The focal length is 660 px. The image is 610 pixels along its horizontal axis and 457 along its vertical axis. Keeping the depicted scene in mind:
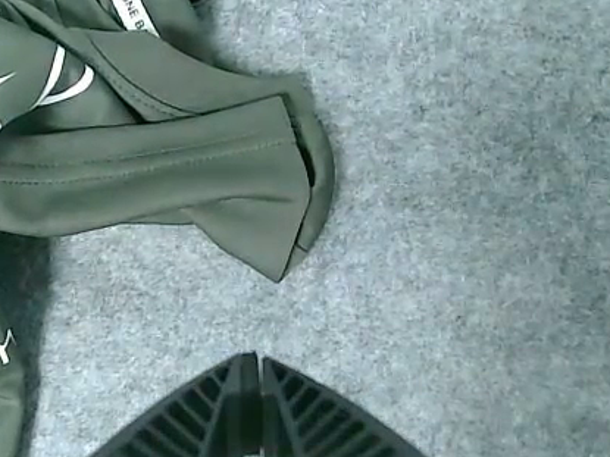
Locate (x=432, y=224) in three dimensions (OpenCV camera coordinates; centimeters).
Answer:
(5.2, -0.2, 27.2)

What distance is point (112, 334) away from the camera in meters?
0.273

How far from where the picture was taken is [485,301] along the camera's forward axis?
27.0 cm

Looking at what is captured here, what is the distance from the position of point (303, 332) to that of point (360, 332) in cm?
2.4

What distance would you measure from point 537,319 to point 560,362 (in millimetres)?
20

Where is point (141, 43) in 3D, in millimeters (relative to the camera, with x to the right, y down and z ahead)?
(-59, -67, 244)

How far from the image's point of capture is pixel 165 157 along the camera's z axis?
24.5 centimetres

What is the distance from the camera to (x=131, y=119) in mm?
250

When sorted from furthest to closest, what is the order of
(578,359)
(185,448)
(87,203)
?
(578,359)
(87,203)
(185,448)

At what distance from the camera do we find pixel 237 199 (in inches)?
9.72

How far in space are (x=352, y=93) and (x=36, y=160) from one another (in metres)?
0.124

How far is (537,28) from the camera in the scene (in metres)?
0.274

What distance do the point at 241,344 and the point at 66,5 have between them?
0.485ft

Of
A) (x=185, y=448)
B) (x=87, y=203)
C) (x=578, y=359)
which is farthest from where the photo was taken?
(x=578, y=359)

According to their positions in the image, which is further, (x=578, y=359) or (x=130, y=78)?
(x=578, y=359)

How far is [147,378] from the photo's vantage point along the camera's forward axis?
0.272 meters

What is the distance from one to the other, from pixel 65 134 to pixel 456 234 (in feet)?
0.510

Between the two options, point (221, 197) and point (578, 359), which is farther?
point (578, 359)

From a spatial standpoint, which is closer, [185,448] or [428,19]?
[185,448]

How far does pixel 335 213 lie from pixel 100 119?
9.8 cm

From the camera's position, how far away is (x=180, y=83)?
0.819ft

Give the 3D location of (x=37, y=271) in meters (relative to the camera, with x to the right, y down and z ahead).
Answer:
(-0.111, 0.018, 0.274)

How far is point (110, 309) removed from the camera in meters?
0.273
